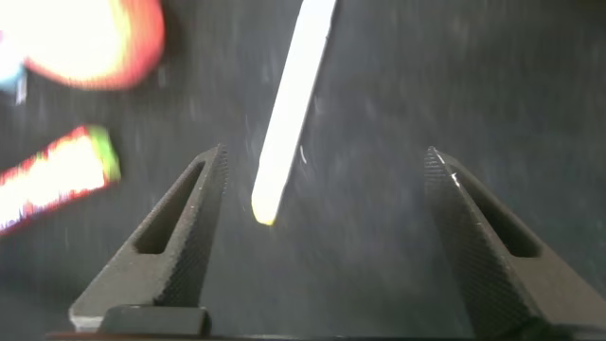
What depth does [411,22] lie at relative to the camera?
0.169 meters

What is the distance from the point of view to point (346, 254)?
0.208 meters

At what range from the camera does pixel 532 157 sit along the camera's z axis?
179 mm

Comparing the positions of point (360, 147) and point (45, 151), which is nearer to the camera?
point (360, 147)

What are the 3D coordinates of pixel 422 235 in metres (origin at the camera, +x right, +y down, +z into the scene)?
(0.079, 0.040, 0.198)

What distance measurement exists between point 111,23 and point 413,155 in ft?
0.570

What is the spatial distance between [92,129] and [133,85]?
1.78 inches

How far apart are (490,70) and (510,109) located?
25 mm

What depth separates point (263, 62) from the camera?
0.185 metres

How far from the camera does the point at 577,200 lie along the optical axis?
181mm

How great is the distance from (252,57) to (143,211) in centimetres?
13.3

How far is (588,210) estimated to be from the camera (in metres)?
0.182

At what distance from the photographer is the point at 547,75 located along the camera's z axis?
16.7 centimetres

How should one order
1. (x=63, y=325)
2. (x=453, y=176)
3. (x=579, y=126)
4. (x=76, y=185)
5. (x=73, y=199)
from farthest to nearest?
(x=63, y=325) > (x=73, y=199) > (x=76, y=185) > (x=579, y=126) > (x=453, y=176)

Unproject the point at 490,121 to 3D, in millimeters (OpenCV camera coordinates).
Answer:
(109, -30, 177)

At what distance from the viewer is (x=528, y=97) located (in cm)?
17.1

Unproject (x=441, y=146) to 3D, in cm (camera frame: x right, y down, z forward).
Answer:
(8.4, -1.6, 18.4)

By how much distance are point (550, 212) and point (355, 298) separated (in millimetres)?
134

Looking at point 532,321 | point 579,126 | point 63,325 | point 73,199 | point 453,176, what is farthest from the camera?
point 63,325

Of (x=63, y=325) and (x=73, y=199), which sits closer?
(x=73, y=199)

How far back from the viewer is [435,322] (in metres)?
0.213

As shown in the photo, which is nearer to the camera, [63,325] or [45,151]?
[45,151]

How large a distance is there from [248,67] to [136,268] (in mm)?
141
